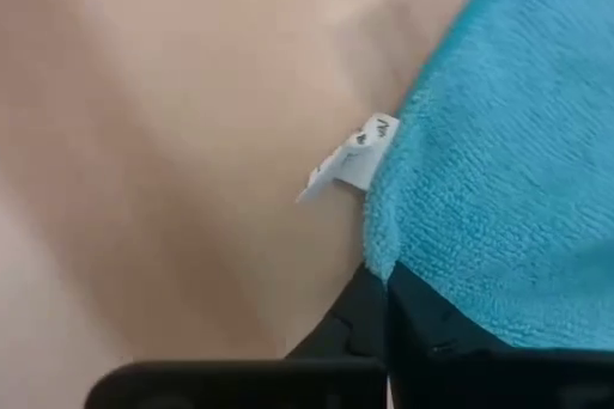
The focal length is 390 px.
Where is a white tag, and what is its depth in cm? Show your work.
Position in the image: (356, 154)
Edges: (338, 149), (370, 184)
Apparent size = sqrt((370 - 338)^2 + (184 - 149)^2) = 47 px
Physical size: about 1.3 cm
Distance = focal length * physical size / apparent size = 390 * 1.3 / 47 = 10.8 cm
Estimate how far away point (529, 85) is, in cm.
10.8
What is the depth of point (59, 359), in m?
0.097
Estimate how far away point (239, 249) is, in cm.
10.2
